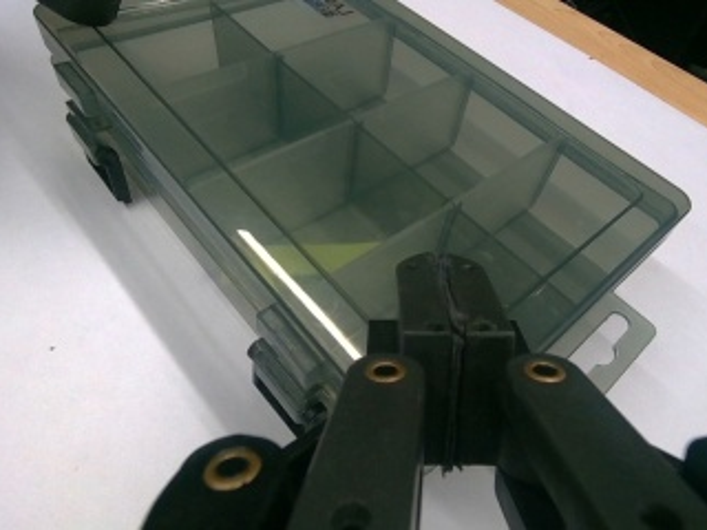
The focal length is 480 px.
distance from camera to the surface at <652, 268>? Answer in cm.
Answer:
About 19.4 cm.
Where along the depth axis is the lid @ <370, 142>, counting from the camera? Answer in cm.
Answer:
About 16.6 cm.
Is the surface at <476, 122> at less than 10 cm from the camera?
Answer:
No.
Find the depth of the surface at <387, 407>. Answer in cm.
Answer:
About 6.2 cm.
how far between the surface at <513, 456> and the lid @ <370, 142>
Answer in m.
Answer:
About 0.122 m.
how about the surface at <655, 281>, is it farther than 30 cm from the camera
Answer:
No.
